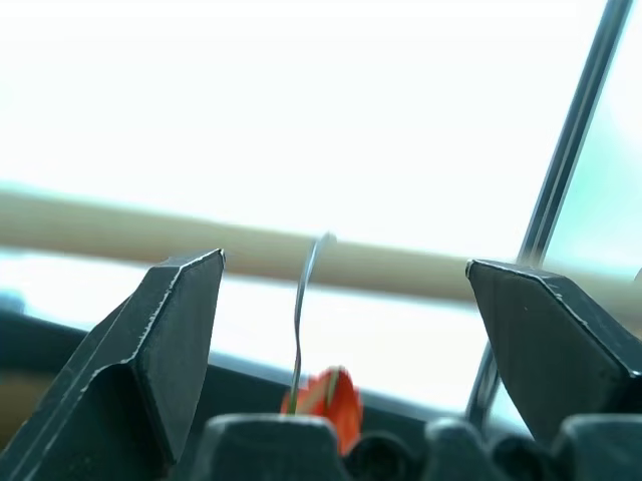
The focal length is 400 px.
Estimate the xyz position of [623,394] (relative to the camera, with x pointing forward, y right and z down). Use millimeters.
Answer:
(60, 47, 24)

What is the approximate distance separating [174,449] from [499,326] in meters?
0.072

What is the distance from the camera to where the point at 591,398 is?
0.063 m

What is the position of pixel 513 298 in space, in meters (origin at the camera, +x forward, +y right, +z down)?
(0.086, 0.043, 0.013)

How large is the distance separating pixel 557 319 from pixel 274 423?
5.3 cm

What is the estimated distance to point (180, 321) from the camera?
2.79 inches

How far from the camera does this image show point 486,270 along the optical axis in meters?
0.099

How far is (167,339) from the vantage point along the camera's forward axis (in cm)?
6.5

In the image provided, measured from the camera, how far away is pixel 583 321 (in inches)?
2.60

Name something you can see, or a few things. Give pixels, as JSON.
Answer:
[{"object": "wire hanger", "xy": [297, 318]}]

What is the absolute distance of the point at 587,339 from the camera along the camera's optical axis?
64 millimetres

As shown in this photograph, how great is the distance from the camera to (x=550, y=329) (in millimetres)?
72

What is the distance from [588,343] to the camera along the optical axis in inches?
2.50
